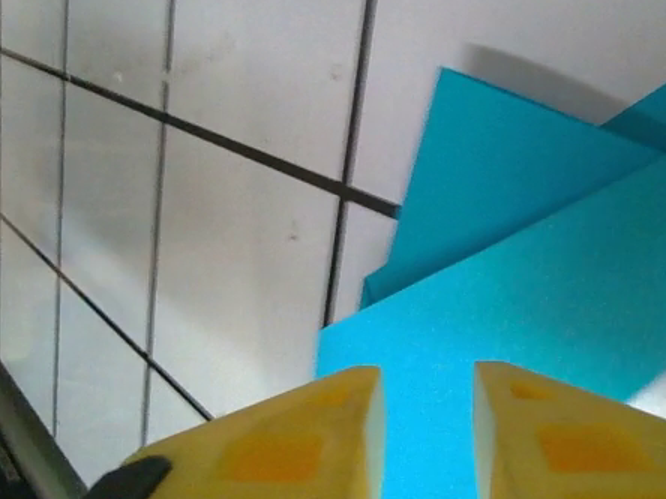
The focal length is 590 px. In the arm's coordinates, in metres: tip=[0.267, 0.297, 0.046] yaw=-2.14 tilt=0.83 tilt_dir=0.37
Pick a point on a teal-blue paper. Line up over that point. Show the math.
Teal-blue paper: at (609, 289)
Spot straight below the gripper: (502, 361)
Gap right in the image ≈ 0.019 m
Gap up in the image ≈ 0.015 m
Image right, in the arm's axes = (cos(yaw), sin(yaw)) = (cos(-2.14), sin(-2.14)) = (-0.539, -0.842)
Image up, in the arm's axes = (-sin(yaw), cos(yaw)) = (0.842, -0.539)
Move = gap right * image right + gap up * image up = 0.019 * (-0.539, -0.842) + 0.015 * (0.842, -0.539) = (0.002, -0.024) m
New position = tip + move = (0.267, 0.297) + (0.002, -0.024) = (0.269, 0.273) m
Distance to move = sqrt(0.002^2 + (-0.024)^2) = 0.024 m
Lined up to begin with (within 0.02 m)? 0.024 >= 0.02, so no
